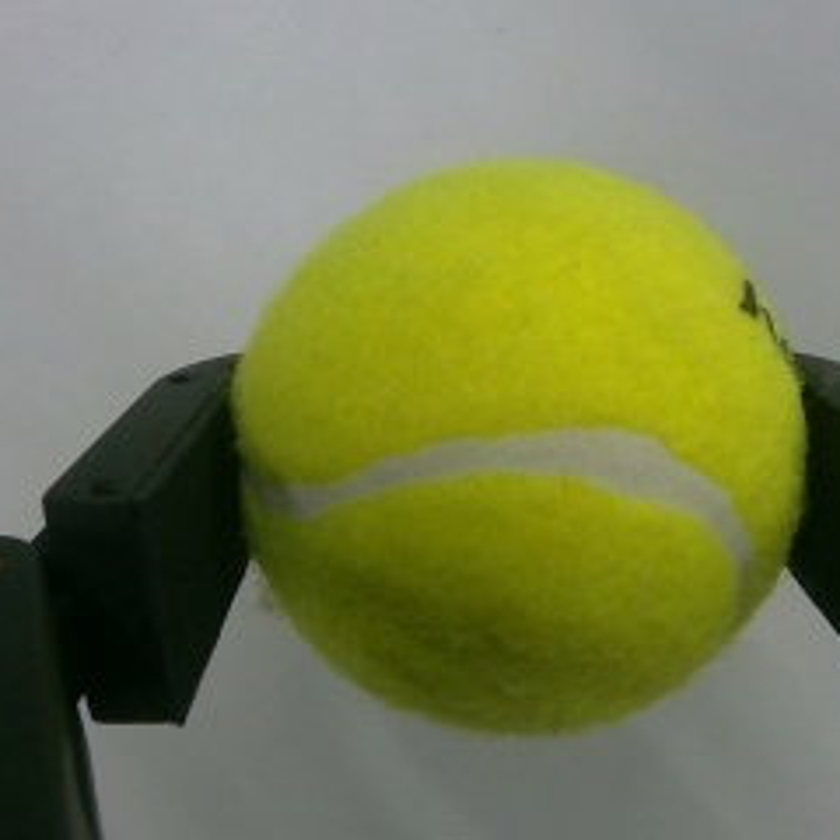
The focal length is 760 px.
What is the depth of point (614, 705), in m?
0.078
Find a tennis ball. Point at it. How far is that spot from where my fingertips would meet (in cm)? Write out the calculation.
Where the fingertips would meet: at (513, 463), depth ≈ 11.2 cm
Tennis ball: at (519, 414), depth ≈ 6.9 cm
Forward = object depth - fingertip depth = 6.9 - 11.2 = -4.3 cm
Right of the fingertips ≈ -0.3 cm
Down from the fingertips ≈ -0.7 cm
Straight-line distance = √(forward² + right² + down²) = √((-4.3)² + (-0.3)² + (-0.7)²) = 4.4 cm
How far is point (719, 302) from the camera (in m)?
0.076
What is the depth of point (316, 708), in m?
0.162
